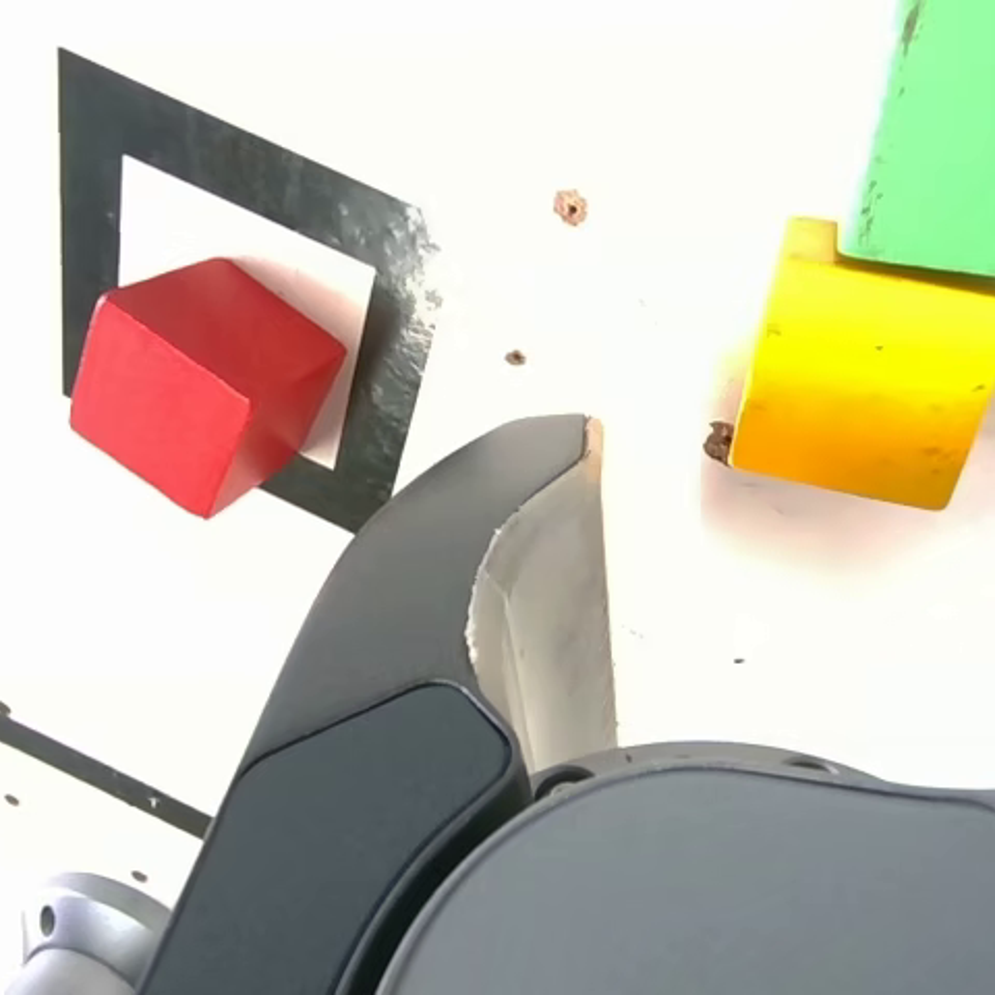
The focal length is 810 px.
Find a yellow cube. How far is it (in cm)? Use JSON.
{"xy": [869, 374], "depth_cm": 13.8}
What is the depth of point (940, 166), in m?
0.121
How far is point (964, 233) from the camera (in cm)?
12.4
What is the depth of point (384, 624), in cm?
7.9
